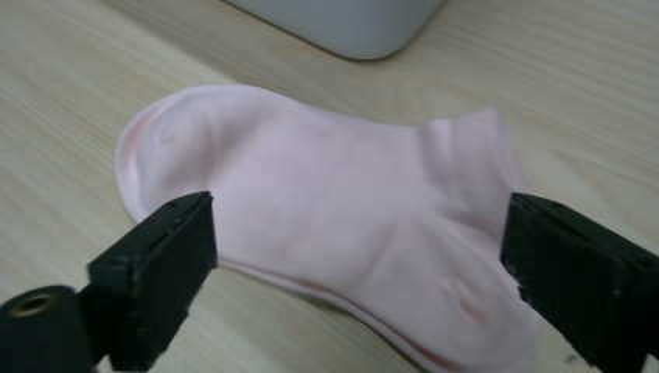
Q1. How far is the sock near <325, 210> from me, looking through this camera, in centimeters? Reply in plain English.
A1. Close to 15.0 cm.

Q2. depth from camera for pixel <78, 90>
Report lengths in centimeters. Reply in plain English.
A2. Looks like 18.8 cm.

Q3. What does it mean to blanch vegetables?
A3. Boil briefly, then chill in ice water.

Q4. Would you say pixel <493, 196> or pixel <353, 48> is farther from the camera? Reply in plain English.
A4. Looks like pixel <353, 48>.

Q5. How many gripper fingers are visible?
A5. Two fingers.

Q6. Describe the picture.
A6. Pale pink ankle socks lie on a light wood-grain surface between two dark gripper fingers, with part of a smooth grey object at the top edge.

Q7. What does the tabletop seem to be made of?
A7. It seems to be made of light wood or a wood-look laminate.

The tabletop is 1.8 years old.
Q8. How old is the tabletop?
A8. The tabletop is 1.8 years old.

